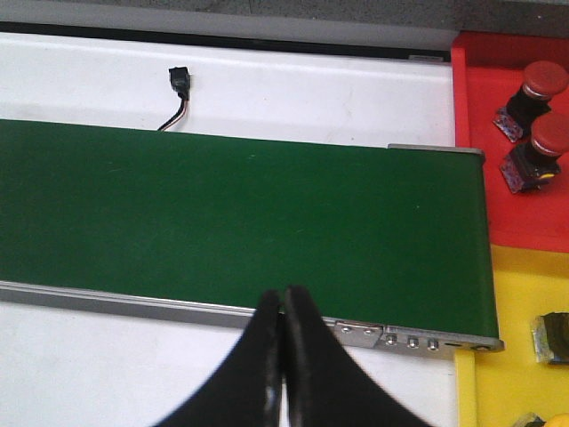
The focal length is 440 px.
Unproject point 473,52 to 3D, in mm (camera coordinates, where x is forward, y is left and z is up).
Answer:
(475, -206, 162)

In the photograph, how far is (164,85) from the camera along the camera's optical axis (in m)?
0.510

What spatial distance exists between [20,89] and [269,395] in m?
0.570

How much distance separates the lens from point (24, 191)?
0.370m

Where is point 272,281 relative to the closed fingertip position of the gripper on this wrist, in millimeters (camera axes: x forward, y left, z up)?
(206, 10, -26)

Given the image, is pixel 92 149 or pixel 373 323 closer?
pixel 373 323

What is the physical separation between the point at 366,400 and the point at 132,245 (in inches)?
11.97

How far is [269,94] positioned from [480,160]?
9.39 inches

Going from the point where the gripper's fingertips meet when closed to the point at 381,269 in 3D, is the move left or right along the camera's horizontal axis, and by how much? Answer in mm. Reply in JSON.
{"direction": "right", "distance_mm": 71}

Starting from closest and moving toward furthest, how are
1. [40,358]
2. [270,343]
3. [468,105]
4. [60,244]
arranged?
[270,343], [60,244], [40,358], [468,105]

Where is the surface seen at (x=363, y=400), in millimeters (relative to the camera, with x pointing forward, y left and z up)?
(66, -12, -30)

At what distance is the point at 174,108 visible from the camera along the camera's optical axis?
49.2 cm

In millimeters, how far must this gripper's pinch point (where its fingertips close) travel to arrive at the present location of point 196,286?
219

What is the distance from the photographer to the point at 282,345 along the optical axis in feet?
0.286

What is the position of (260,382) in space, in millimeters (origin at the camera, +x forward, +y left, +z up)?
(72, 3, -29)

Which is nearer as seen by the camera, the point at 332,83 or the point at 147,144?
the point at 147,144

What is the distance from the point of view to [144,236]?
34.5cm

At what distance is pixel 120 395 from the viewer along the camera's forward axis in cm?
35.5

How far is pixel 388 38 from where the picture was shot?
19.34 inches

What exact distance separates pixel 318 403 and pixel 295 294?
0.043m

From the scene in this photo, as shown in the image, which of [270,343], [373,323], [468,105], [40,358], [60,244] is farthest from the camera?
[468,105]

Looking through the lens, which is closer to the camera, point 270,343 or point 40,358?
point 270,343

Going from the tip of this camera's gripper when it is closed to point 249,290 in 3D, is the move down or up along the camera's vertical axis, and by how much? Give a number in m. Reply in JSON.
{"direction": "down", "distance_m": 0.032}

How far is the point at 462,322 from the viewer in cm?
30.1

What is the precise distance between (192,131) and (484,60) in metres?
0.328

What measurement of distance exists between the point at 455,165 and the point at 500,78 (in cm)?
19.2

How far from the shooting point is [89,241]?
1.133 feet
